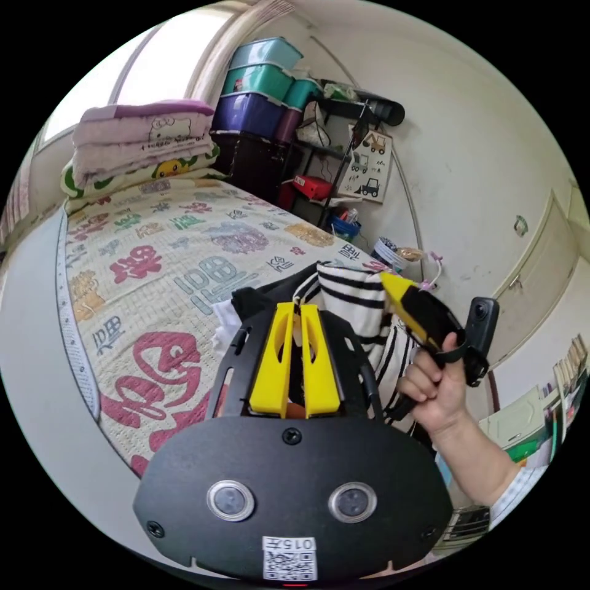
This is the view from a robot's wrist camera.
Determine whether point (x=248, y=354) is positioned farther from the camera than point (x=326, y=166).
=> No
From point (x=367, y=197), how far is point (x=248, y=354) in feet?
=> 6.0 feet
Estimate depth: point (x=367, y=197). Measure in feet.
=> 4.7 feet
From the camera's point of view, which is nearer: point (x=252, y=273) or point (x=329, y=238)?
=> Point (x=252, y=273)
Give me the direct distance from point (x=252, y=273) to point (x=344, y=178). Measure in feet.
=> 4.6 feet
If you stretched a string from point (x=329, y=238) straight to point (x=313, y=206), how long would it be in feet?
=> 3.1 feet
